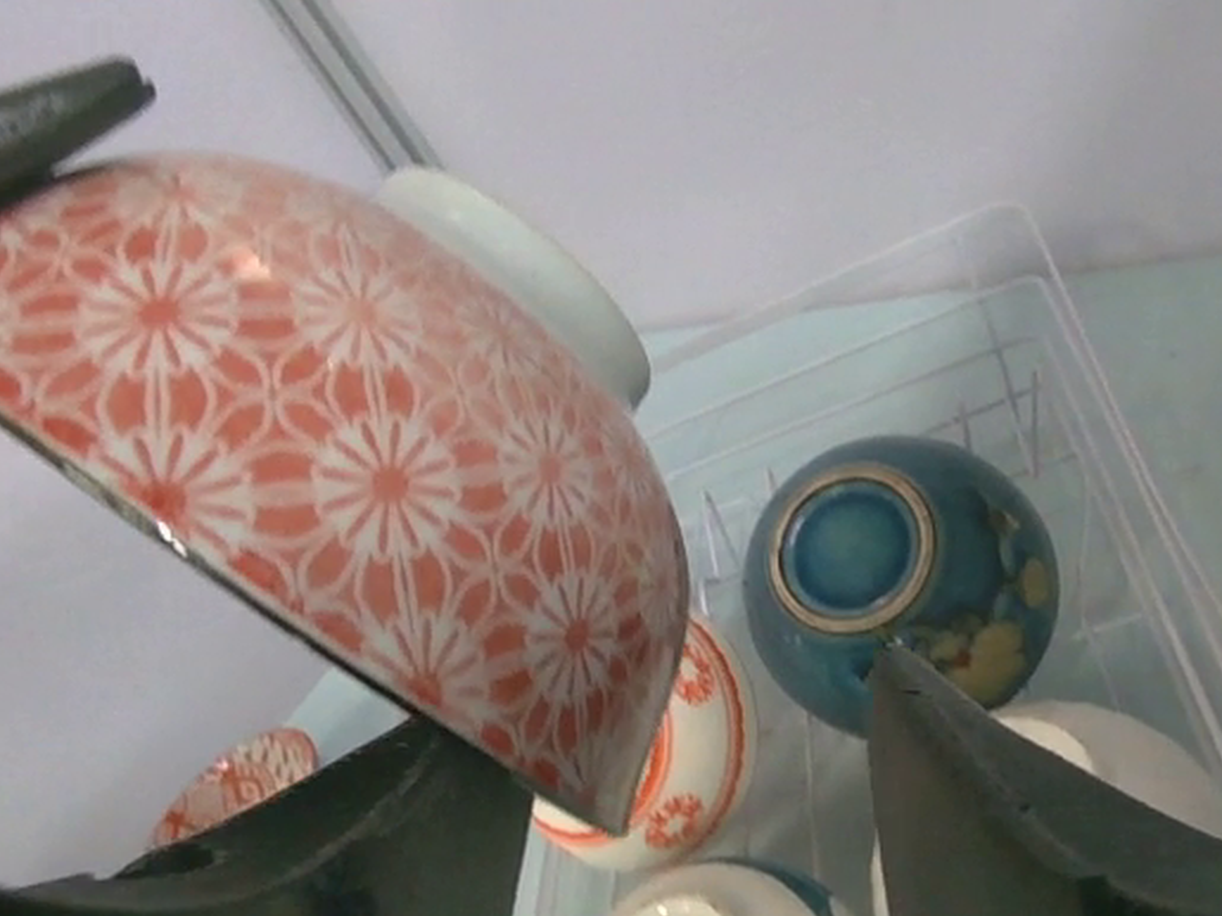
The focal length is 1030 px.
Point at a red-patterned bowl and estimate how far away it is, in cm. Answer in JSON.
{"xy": [252, 357], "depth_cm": 10.0}
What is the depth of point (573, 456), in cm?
11.9
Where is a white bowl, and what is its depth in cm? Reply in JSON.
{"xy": [698, 765], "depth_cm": 38.8}
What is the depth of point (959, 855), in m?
0.098
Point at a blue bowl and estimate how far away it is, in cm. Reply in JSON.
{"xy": [900, 554], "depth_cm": 35.5}
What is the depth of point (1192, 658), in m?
0.397
